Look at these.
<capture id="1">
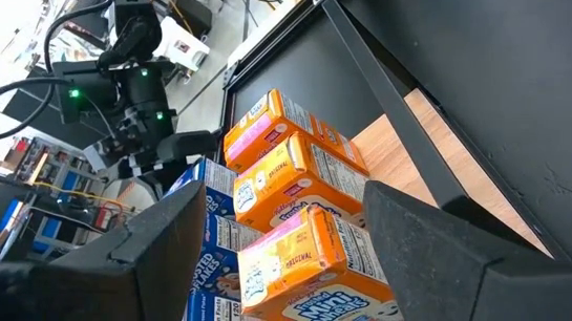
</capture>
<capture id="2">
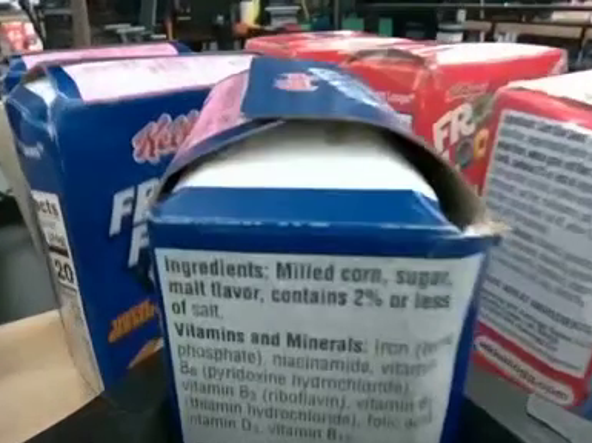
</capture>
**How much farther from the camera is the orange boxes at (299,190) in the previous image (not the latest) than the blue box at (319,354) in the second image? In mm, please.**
171 millimeters

